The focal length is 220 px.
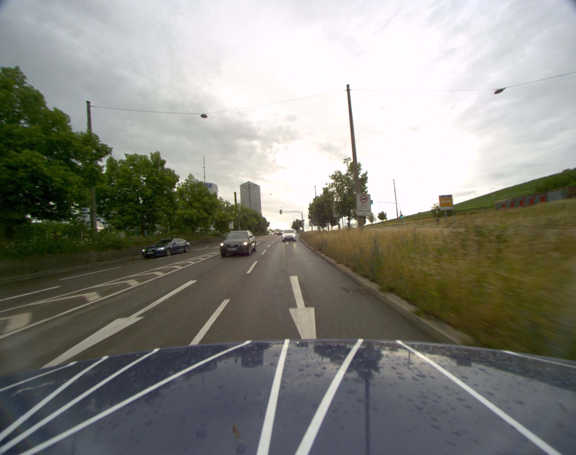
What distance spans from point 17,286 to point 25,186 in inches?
185

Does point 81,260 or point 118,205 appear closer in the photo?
point 81,260

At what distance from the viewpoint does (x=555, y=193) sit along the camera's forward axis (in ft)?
117

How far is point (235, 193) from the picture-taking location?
2184 inches

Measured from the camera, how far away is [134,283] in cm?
757

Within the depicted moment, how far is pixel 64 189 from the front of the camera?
1121 cm

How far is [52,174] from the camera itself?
1083cm

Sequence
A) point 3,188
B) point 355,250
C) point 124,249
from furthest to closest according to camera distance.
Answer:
point 124,249, point 3,188, point 355,250

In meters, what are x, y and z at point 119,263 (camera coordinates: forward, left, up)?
(15.66, 12.15, -2.60)

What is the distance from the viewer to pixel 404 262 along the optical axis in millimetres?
5673

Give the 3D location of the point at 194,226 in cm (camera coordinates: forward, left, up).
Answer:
(2833, 1220, 16)

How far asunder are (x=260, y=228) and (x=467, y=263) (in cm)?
7482

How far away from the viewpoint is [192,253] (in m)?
19.0

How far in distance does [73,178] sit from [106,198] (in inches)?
424

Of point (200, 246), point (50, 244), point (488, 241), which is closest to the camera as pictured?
point (488, 241)

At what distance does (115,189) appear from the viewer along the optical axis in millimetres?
19219

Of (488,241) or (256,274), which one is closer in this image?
(488,241)

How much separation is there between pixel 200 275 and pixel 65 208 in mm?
10763

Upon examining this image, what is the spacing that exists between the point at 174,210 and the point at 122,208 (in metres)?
4.49

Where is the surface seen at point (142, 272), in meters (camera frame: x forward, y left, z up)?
(10.05, 6.74, -2.09)

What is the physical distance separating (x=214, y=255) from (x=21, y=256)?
9628mm

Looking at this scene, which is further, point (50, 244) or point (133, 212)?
point (133, 212)

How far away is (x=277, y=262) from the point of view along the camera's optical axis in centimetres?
1091
